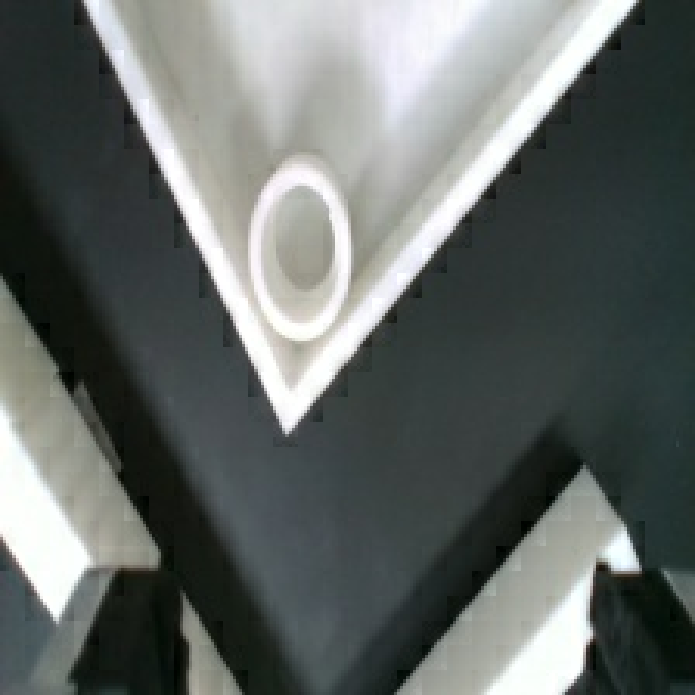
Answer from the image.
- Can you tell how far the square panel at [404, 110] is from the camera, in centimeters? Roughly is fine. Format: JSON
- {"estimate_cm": 19}
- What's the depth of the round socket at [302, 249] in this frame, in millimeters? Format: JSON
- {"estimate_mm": 194}
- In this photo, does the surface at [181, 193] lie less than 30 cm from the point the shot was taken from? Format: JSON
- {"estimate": true}
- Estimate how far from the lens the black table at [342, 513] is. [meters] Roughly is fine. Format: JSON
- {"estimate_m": 0.21}
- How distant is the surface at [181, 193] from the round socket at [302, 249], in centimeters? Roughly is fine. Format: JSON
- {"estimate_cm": 5}
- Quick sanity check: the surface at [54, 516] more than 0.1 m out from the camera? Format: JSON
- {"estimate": true}
